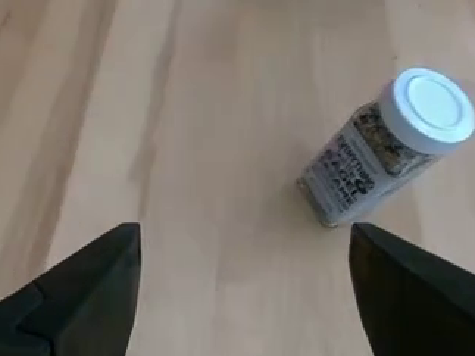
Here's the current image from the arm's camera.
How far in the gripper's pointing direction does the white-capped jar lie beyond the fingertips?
4.6 in.
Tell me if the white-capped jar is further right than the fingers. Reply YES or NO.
YES.
